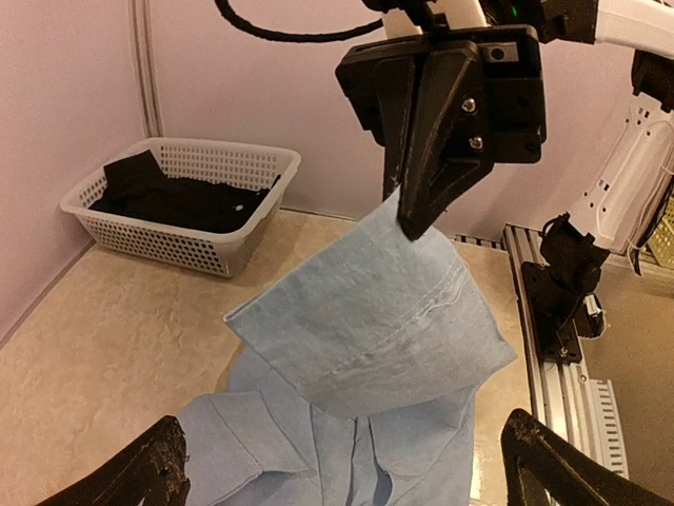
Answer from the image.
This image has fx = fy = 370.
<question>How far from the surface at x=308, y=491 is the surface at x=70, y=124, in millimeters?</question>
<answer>619 mm.</answer>
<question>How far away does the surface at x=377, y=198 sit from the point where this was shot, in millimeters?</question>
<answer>690 mm.</answer>
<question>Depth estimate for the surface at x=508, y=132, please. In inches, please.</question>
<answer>6.3 in.</answer>
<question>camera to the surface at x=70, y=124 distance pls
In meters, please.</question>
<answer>0.474 m.</answer>
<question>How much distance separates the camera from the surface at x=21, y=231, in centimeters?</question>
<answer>41.6 cm.</answer>
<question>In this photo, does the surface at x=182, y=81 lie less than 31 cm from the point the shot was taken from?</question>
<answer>No.</answer>
